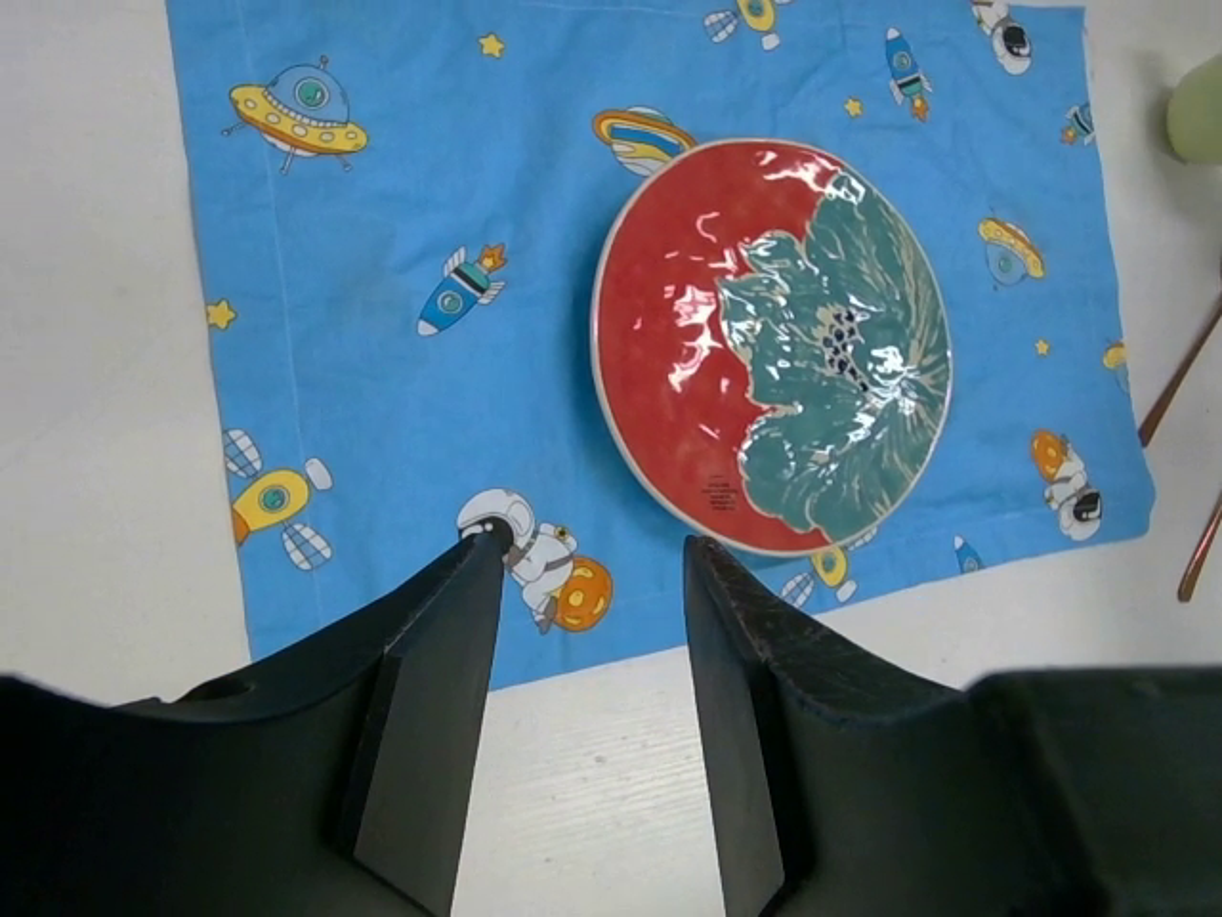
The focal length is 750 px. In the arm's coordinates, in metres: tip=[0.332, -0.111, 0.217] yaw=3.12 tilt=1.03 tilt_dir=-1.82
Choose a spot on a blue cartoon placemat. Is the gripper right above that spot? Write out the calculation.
Blue cartoon placemat: at (382, 287)
Where the gripper would land: (448, 547)
Offset right in the picture ≈ -0.033 m
Offset up in the picture ≈ 0.116 m
Picture right, in the arm's axes = (cos(yaw), sin(yaw)) = (cos(3.12), sin(3.12)) = (-1.000, 0.022)
Picture up, in the arm's axes = (-sin(yaw), cos(yaw)) = (-0.022, -1.000)
Move = offset right × picture right + offset up × picture up = -0.033 × (-1.000, 0.022) + 0.116 × (-0.022, -1.000) = (0.030, -0.117) m
Goal = tip + move = (0.332, -0.111) + (0.030, -0.117) = (0.362, -0.228) m
Distance to move = √(0.030² + (-0.117)²) = 0.121 m
Lined up (within 0.02 m)? 0.121 ≥ 0.02, so no
